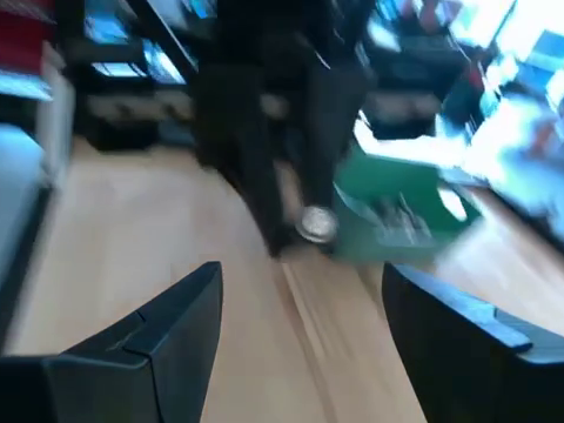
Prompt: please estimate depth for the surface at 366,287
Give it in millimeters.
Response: 405

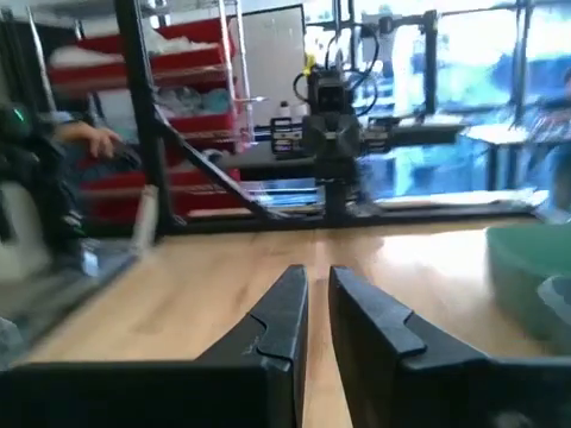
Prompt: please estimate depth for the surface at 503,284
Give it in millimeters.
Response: 415

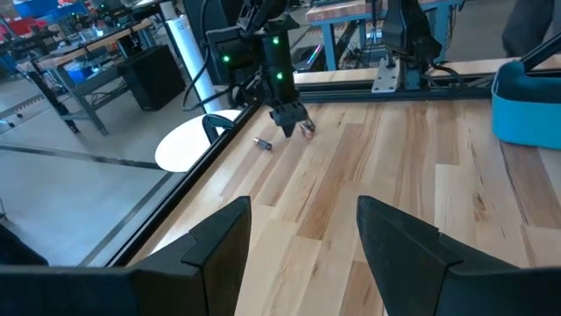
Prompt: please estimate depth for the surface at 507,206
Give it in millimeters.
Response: 351

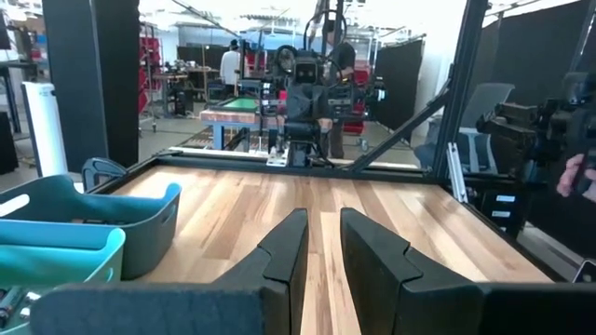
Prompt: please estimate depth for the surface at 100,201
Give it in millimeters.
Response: 445

